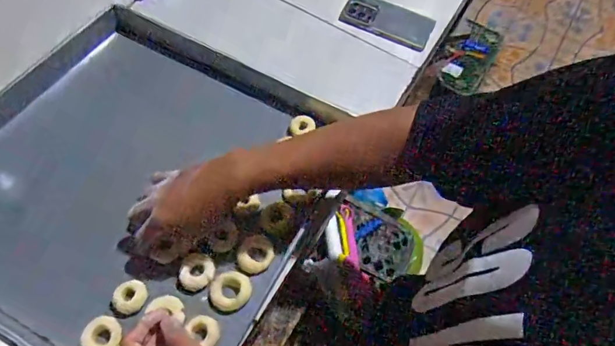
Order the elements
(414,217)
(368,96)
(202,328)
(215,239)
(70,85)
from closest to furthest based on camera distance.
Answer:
(202,328), (215,239), (70,85), (368,96), (414,217)

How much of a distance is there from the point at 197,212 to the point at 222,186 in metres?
0.047

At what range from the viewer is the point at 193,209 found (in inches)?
20.72

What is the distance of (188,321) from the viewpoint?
48.2 centimetres

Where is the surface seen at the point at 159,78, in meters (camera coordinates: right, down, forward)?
(-0.241, -0.154, 0.673)

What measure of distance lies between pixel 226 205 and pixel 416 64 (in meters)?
0.427

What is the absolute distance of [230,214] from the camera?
53.9 centimetres

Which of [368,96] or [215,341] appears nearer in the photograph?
[215,341]

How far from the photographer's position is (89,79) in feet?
2.186

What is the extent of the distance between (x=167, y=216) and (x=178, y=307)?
0.112m

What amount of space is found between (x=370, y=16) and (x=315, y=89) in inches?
8.06

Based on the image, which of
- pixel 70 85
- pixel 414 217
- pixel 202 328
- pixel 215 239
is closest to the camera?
pixel 202 328

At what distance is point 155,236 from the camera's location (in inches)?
20.49

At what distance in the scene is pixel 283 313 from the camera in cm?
62.8

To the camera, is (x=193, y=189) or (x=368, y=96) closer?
(x=193, y=189)

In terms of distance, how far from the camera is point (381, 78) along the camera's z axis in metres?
0.797

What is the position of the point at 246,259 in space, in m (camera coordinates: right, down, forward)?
(-0.079, 0.112, 0.532)

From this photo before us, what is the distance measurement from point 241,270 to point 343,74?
47.1cm

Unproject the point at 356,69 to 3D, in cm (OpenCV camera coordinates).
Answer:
(9.6, -20.3, 80.5)

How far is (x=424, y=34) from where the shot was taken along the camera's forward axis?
746 millimetres

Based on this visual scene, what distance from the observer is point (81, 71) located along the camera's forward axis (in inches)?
25.88

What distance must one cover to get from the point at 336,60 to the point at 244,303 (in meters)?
0.500

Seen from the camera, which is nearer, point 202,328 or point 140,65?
point 202,328
